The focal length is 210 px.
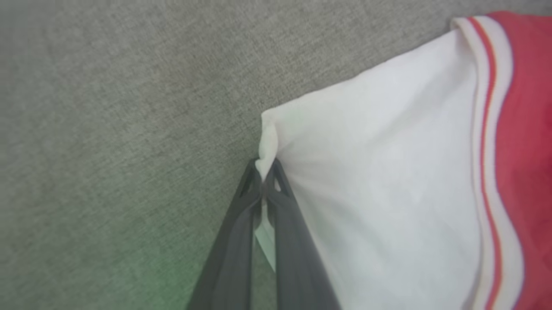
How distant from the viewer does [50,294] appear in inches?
3.39

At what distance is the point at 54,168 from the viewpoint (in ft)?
0.278

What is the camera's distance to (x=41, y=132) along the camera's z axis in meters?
0.083

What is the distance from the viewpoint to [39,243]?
85 millimetres
